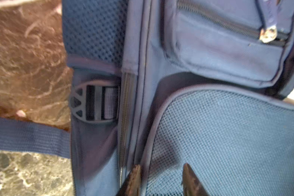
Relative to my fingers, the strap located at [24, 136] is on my left.
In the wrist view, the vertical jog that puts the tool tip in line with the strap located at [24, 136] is 0.6 cm up.
